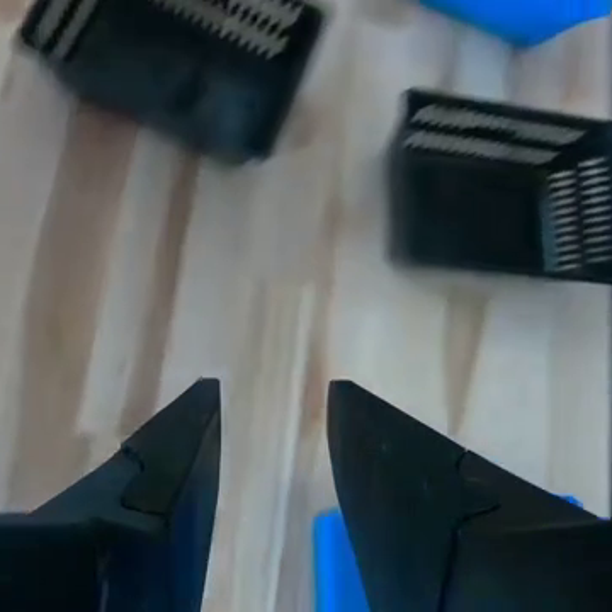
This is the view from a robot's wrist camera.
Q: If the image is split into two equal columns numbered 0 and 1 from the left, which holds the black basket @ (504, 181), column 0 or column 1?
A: column 1
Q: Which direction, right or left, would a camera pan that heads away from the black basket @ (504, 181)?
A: left
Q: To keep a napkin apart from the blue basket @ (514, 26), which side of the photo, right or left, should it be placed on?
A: left
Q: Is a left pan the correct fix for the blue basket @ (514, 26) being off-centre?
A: no
